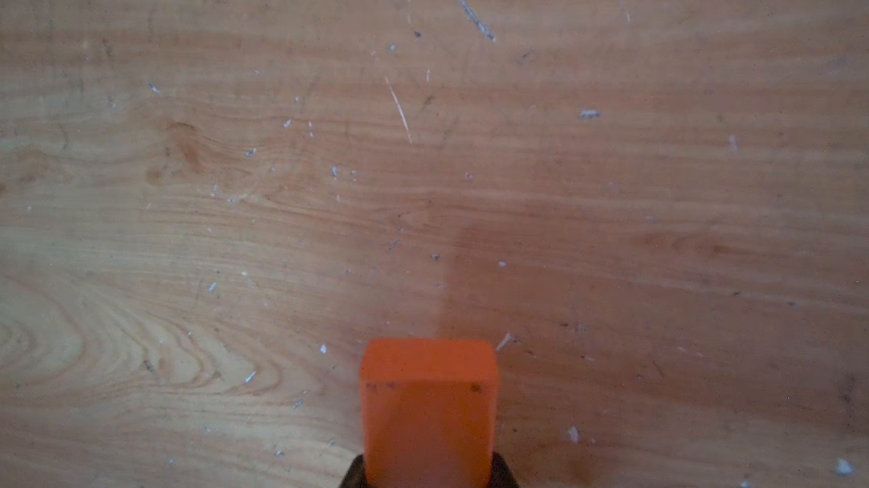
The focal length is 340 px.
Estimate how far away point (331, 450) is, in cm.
12.5
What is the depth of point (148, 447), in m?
0.146
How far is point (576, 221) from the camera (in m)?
0.105
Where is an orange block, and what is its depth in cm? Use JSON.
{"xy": [431, 384], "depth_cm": 7.2}
